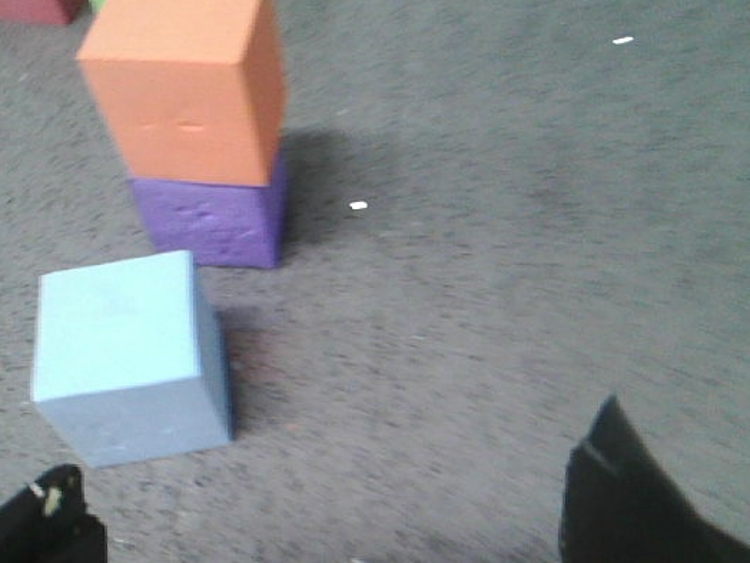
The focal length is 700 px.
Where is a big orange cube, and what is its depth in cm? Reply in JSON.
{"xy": [182, 68], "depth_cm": 25.3}
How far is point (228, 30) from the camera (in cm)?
25.9
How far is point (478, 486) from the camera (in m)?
0.282
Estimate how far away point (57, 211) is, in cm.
38.3
